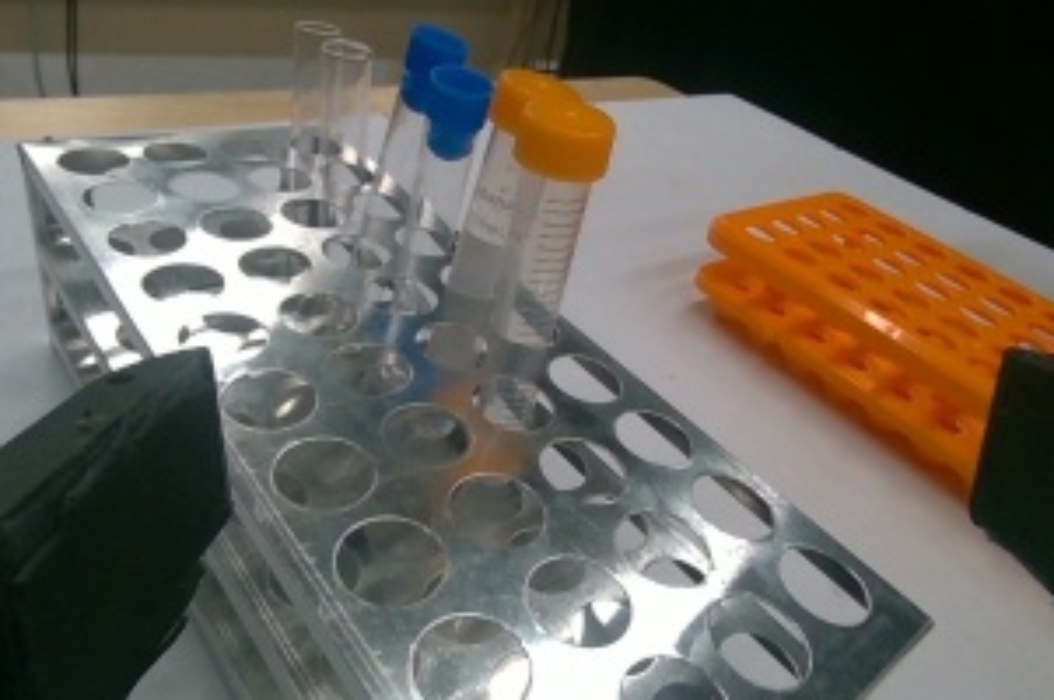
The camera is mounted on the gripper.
Question: open gripper how much for the orange cap at (x=565, y=131) in centimeters? A rough figure will do. Number only.
Answer: 2

Question: which one is more distant the orange cap at (x=565, y=131) or the orange rack at (x=887, y=316)
Answer: orange rack

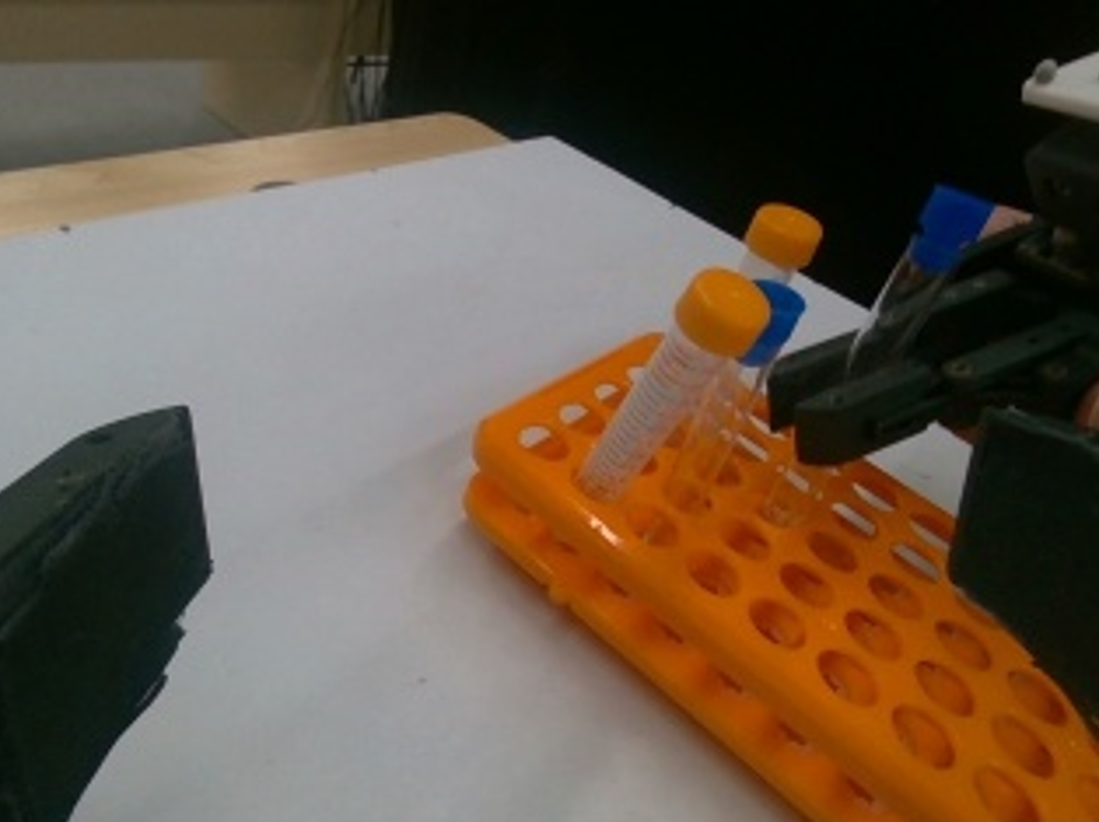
Question: which one is more distant the orange cap at (x=722, y=313) or the orange tube rack at (x=803, y=631)
Answer: orange tube rack

